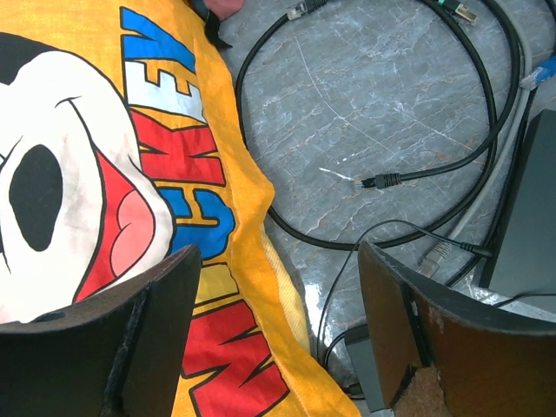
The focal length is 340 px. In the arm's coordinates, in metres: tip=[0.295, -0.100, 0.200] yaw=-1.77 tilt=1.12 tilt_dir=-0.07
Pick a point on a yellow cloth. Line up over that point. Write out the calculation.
Yellow cloth: at (249, 367)
Spot straight below the gripper: (330, 272)
Error right in the image: about -0.045 m
Error up in the image: about -0.067 m
Image right, in the arm's axes = (cos(yaw), sin(yaw)) = (cos(-1.77), sin(-1.77)) = (-0.198, -0.980)
Image up, in the arm's axes = (-sin(yaw), cos(yaw)) = (0.980, -0.198)
Move = error right * image right + error up * image up = -0.045 * (-0.198, -0.980) + (-0.067) * (0.980, -0.198) = (-0.057, 0.057) m
New position = tip + move = (0.295, -0.100) + (-0.057, 0.057) = (0.238, -0.043) m
Length of the move = sqrt((-0.057)^2 + 0.057^2) = 0.081 m
Lined up to begin with (within 0.02 m)? 0.081 >= 0.02, so no
